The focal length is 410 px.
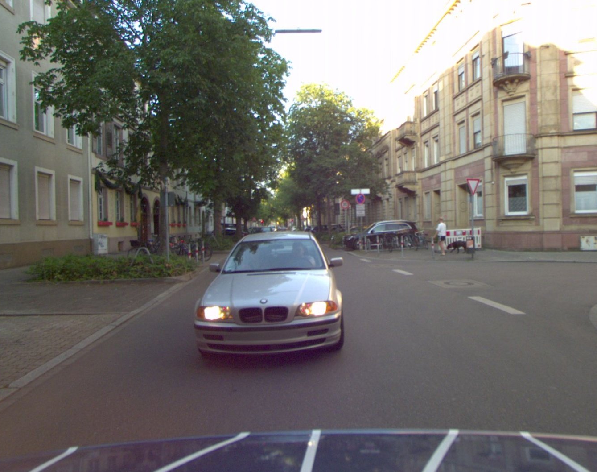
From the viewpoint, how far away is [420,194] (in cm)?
2888

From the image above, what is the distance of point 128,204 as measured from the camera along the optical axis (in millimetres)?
26255

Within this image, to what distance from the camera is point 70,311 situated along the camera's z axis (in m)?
8.53

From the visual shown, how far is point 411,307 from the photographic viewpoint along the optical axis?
7.68 m

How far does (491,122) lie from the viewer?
1885cm

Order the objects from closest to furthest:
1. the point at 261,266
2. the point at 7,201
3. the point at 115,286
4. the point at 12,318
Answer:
the point at 261,266
the point at 12,318
the point at 115,286
the point at 7,201

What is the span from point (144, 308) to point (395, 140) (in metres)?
30.1

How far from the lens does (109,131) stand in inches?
907

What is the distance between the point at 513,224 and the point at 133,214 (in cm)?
2297

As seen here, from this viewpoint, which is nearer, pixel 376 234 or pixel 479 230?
pixel 479 230

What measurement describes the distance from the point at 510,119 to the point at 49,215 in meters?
20.7

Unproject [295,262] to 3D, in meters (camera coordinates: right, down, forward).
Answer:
(-0.02, 0.43, 6.44)

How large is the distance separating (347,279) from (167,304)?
4949 millimetres

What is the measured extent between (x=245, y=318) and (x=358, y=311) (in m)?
3.64

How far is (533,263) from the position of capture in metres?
15.2

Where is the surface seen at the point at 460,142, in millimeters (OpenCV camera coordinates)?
(9427, -5340, 22745)

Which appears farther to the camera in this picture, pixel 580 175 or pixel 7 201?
pixel 580 175

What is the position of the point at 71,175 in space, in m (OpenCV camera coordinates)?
(-10.27, -2.76, 19.02)

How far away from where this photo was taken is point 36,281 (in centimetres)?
1166

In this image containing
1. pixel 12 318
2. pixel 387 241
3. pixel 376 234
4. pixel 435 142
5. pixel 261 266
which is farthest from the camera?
pixel 435 142

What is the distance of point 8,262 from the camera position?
1457 centimetres

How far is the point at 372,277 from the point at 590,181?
1196 centimetres

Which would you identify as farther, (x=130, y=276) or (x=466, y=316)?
(x=130, y=276)
